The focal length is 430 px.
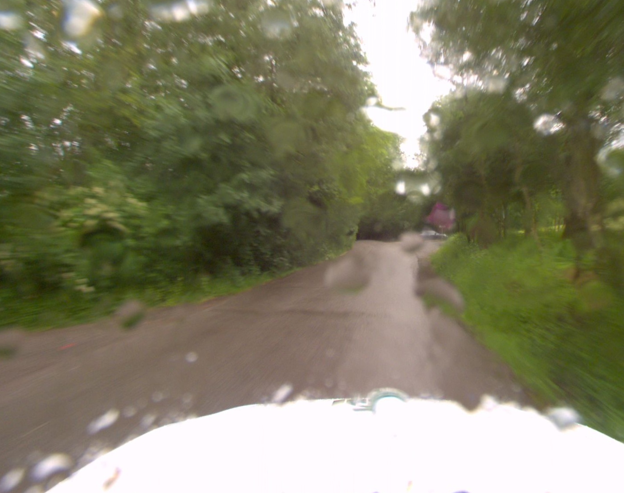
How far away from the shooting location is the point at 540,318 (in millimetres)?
7090

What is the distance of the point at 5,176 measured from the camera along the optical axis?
447 inches

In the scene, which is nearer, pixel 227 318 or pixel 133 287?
pixel 227 318

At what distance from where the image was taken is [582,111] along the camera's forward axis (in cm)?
608

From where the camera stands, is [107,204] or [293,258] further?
[293,258]

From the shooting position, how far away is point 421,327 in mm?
7451

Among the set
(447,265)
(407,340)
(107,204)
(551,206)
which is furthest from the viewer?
(447,265)

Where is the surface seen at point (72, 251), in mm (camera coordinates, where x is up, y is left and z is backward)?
(-92, 5295, -10439)

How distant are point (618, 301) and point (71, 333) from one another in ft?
32.4

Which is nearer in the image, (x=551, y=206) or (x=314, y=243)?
(x=551, y=206)

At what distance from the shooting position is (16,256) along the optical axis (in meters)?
10.3

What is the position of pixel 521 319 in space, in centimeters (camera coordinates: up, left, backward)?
(-132, -386, -755)

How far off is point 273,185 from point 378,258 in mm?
12650

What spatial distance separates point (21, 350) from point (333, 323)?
544cm

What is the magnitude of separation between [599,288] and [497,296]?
321cm

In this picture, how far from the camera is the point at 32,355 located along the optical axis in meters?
7.50

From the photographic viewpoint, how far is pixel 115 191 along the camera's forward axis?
36.2 feet

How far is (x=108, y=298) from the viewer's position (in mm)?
11245

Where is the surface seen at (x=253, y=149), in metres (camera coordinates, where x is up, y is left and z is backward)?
(2.86, 1.66, -13.17)

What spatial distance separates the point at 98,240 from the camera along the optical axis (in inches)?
423

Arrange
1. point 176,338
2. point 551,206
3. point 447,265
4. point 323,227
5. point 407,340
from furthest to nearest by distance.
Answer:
point 323,227 → point 447,265 → point 551,206 → point 176,338 → point 407,340

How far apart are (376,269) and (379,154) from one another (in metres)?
13.4

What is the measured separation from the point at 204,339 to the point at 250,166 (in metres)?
9.05
